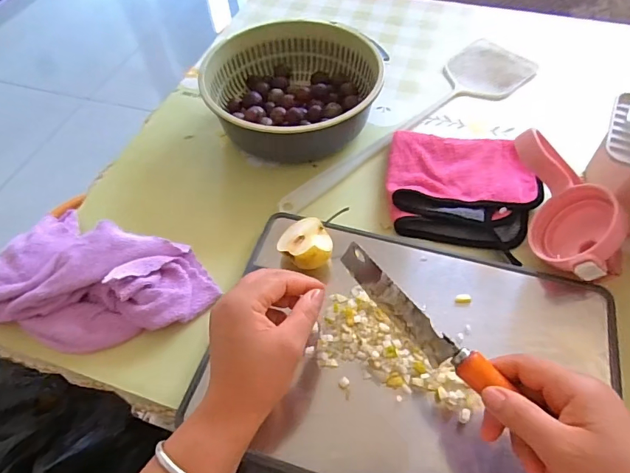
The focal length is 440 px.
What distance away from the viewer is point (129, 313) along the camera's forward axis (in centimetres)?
42.0

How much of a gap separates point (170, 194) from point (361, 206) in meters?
0.230

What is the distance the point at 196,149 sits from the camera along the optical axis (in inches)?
22.72

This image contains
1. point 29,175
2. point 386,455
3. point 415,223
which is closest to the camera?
point 386,455

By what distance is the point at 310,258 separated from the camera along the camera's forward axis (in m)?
0.412

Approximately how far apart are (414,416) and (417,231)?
0.189 meters

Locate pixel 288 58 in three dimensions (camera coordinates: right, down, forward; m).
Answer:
(-0.039, -0.258, 0.638)

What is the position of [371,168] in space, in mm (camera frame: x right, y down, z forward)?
(70, -84, 542)

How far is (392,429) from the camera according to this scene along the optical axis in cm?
41.0

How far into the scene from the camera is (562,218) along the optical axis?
17.82 inches

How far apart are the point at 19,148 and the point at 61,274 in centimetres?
121.6

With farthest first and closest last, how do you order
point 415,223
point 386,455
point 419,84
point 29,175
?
point 29,175 → point 419,84 → point 415,223 → point 386,455

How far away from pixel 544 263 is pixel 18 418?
2.500ft

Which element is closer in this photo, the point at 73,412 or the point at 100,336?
the point at 100,336

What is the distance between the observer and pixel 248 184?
546mm

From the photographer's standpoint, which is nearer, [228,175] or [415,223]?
[415,223]

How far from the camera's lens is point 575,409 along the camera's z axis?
261 millimetres

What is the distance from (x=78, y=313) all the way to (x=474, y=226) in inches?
16.21

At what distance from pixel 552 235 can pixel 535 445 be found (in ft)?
0.867

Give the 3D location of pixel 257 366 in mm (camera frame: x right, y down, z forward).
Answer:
(-40, 91, 305)

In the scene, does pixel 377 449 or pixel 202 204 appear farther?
pixel 202 204

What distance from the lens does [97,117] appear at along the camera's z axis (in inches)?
60.19

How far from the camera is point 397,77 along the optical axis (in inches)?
25.59
